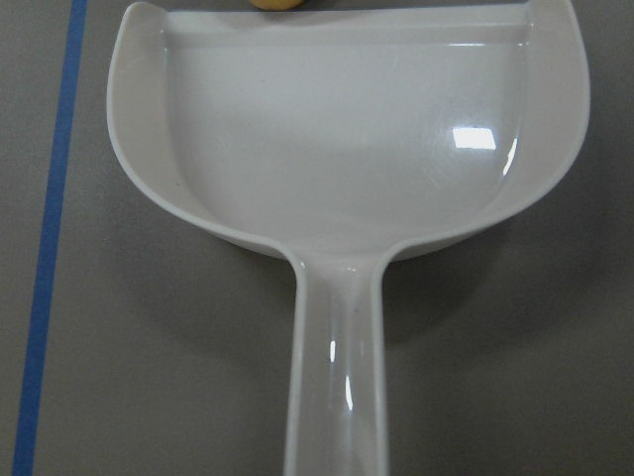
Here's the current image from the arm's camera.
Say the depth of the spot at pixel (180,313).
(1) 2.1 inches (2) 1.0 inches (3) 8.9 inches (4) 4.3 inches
3

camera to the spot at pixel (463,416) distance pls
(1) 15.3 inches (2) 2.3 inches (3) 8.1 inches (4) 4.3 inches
3

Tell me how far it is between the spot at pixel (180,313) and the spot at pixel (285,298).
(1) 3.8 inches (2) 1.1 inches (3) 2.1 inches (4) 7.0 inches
3

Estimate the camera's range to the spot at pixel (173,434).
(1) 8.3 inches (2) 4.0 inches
1

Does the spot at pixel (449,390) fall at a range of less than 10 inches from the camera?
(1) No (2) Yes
2

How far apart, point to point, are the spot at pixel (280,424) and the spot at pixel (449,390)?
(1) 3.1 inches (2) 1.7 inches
1

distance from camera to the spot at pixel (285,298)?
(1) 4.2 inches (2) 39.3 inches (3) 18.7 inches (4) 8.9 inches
4

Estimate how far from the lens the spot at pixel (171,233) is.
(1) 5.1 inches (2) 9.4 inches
2

